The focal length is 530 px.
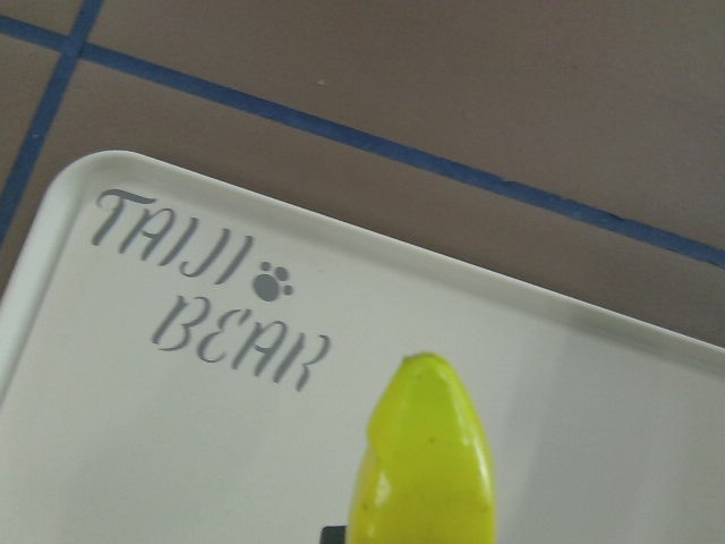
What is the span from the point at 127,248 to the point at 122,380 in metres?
0.064

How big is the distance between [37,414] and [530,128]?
0.286m

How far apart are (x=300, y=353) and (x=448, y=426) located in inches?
5.59

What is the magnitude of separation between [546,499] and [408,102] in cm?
21.4

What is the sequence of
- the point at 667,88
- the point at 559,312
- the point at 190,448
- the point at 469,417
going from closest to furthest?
the point at 469,417, the point at 190,448, the point at 559,312, the point at 667,88

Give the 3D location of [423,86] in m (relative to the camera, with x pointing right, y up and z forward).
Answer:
(0.033, 0.103, 0.287)

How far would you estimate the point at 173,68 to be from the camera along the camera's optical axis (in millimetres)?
278

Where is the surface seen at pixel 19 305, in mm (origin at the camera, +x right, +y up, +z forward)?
(-162, -14, 248)

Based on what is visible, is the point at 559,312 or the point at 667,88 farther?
the point at 667,88

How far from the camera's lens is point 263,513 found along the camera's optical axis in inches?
9.65

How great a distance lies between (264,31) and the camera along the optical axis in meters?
0.285

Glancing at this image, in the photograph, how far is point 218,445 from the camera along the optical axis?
0.248 metres

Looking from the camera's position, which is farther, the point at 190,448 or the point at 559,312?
the point at 559,312

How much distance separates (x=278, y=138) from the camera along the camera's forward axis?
276 mm

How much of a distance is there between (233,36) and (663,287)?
26.5 cm

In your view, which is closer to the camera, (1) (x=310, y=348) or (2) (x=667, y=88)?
(1) (x=310, y=348)

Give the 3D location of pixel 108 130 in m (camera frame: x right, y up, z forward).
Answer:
(-0.131, 0.074, 0.270)

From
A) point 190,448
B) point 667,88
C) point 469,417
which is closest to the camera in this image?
point 469,417

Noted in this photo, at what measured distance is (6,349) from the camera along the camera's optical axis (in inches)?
9.65

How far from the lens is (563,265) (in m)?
0.277

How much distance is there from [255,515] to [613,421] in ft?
0.592

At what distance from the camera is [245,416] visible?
0.825 ft

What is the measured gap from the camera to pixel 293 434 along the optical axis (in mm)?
252
